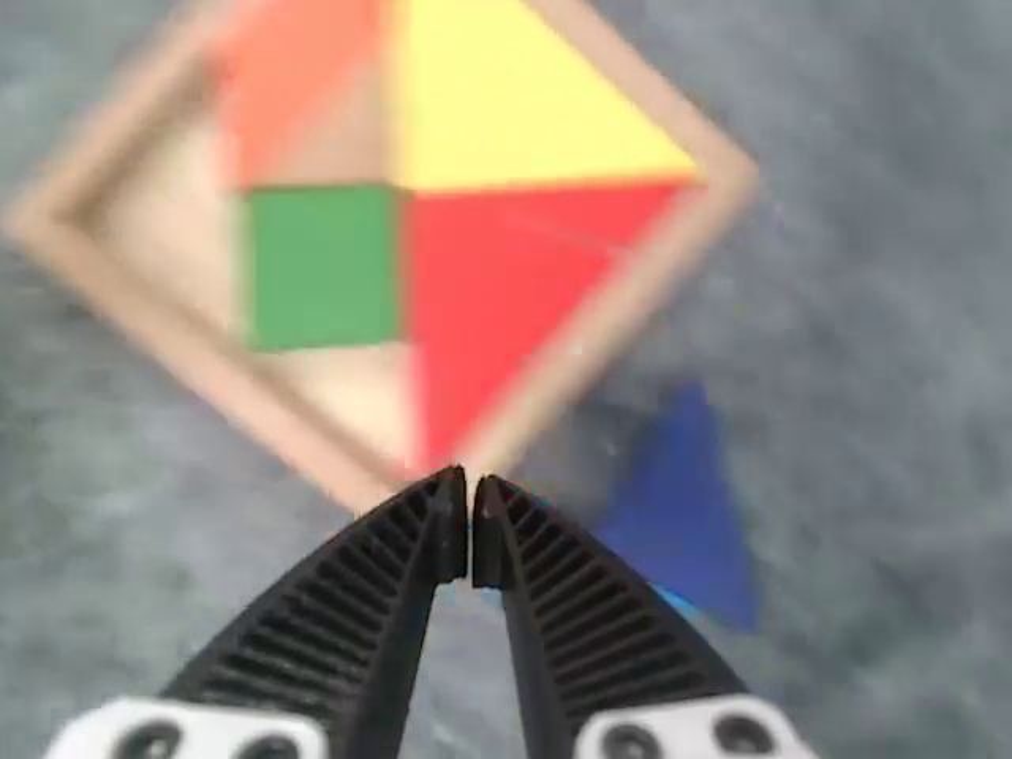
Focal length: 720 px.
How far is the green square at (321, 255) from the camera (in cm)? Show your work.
Physical size ≈ 3.7 cm
Edges: (319, 186), (325, 346)
Size in the image = sqrt((325 - 319)^2 + (346 - 186)^2) = 160 px
Distance from the camera = focal length * physical size / size in the image = 720 * 3.7 / 160 = 16.6 cm
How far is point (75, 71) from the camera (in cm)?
16.7
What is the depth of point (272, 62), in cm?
16.1
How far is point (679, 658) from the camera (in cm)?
8.8
